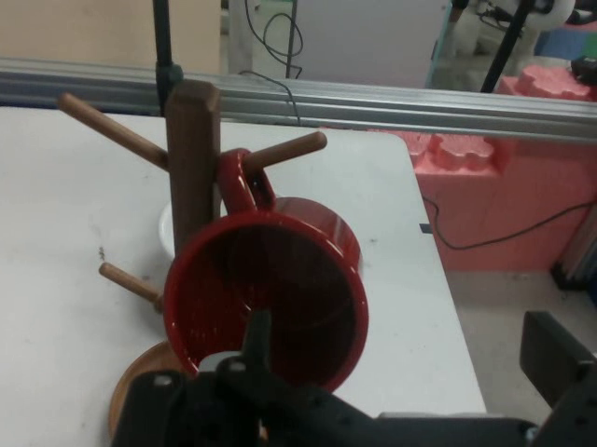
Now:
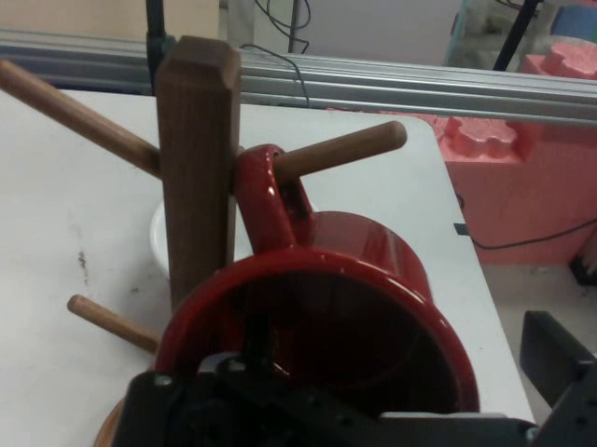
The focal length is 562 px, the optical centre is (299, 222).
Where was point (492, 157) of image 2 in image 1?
[471, 170]
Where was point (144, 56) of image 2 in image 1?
[153, 82]
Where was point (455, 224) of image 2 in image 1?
[421, 225]
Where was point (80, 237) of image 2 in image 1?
[100, 235]
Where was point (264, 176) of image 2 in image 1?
[235, 168]
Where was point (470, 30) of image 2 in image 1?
[461, 52]
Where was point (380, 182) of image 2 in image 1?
[357, 190]
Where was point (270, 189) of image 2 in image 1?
[239, 177]
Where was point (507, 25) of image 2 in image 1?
[495, 47]
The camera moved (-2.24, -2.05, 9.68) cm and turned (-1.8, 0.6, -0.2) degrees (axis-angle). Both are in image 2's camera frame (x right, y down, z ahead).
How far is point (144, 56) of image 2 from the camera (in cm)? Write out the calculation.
Match in image 1: (153, 82)
Lens distortion: small
With the camera's turn undone = (153, 82) rotated by (1.8, -0.6, 0.2) degrees = (146, 62)
Parallax in y = 62 - 56 = 6 px, too small to triangulate
Depth: about 84.0 cm
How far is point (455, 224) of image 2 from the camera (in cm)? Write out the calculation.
Match in image 1: (421, 225)
Lens distortion: small
With the camera's turn undone = (421, 225) rotated by (1.8, -0.6, 0.2) degrees = (415, 208)
Parallax in x = 415 - 455 = -40 px
Pixels from centre = 415 - 299 = 116 px
Depth = (focal length * move right - pixels from centre * move ahead) / parallax = (562 * (-2.24) - 116 * 9.68) / (-40) = (-1258.88 - 1122.88) / (-40) = -2381.76 / (-40) = 59.5 cm
